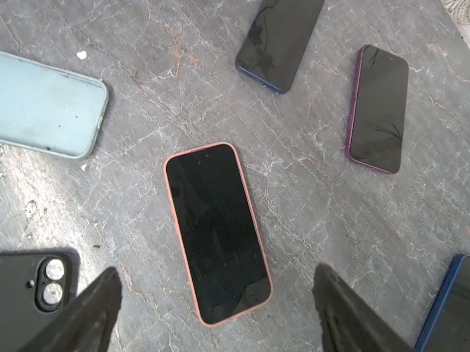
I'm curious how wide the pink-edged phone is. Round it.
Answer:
7 centimetres wide.
